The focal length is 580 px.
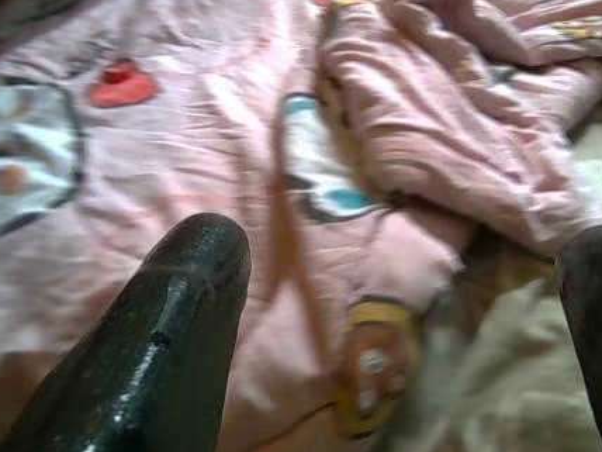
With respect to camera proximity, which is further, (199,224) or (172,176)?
(172,176)

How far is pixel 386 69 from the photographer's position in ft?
1.415

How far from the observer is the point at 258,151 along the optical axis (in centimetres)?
46.7

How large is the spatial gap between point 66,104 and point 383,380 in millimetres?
388

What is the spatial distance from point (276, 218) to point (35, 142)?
238mm

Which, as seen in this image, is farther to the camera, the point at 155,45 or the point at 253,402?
the point at 155,45

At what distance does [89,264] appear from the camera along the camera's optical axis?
16.51 inches

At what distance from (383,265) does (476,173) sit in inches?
4.04

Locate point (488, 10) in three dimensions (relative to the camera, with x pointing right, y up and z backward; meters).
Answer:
(0.174, 0.200, -0.507)

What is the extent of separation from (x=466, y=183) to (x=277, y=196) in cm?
13.3

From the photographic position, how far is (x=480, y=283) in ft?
1.235

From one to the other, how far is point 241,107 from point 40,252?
20.4 cm

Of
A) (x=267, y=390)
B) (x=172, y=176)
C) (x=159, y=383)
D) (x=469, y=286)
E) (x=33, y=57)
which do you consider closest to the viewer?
(x=159, y=383)

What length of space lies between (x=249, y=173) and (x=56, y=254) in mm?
150

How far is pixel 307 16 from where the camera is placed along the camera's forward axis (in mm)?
630

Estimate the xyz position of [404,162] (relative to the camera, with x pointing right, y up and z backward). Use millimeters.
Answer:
(70, 43, -378)

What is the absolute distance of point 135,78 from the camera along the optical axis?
1.848ft

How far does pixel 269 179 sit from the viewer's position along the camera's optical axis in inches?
17.10

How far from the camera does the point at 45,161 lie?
0.489 meters

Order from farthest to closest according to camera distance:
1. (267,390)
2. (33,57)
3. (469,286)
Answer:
1. (33,57)
2. (469,286)
3. (267,390)

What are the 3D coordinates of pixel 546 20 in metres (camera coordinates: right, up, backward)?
(0.236, 0.198, -0.520)

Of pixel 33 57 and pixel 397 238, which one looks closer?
pixel 397 238

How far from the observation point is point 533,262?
37.8 cm
